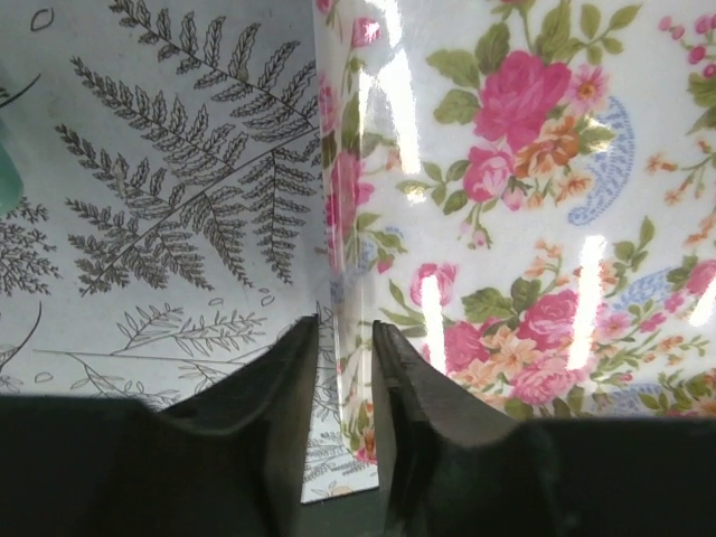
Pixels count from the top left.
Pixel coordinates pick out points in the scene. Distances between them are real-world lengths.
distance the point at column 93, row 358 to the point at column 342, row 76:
12.8 cm
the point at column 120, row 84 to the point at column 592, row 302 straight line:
16.5 cm
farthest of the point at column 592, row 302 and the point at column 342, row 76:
the point at column 592, row 302
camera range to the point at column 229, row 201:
13.8 cm
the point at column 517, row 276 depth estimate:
16.3 cm
